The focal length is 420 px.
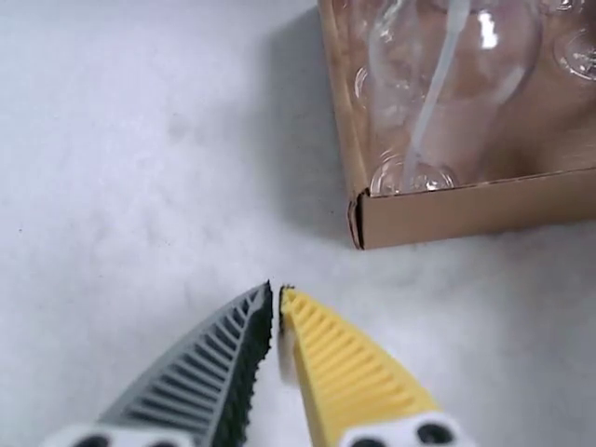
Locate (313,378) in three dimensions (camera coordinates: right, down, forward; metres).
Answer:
(0.006, 0.037, 0.098)

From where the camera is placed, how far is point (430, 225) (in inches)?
5.80

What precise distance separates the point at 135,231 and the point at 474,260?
0.134 meters

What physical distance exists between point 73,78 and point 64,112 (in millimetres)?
19

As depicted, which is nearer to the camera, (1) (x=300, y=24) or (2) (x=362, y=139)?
(2) (x=362, y=139)

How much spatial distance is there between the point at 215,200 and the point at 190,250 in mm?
23

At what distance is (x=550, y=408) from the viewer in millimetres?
139

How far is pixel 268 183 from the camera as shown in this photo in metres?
0.178

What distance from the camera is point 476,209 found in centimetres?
13.9

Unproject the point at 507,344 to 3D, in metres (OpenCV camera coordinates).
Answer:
(0.076, 0.043, 0.148)

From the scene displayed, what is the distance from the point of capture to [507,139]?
0.166 m

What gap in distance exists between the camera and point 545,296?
0.152 metres

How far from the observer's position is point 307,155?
0.181m

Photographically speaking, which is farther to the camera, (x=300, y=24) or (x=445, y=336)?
(x=300, y=24)

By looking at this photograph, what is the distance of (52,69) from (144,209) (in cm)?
9.4

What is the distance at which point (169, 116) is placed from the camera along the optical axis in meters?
0.194
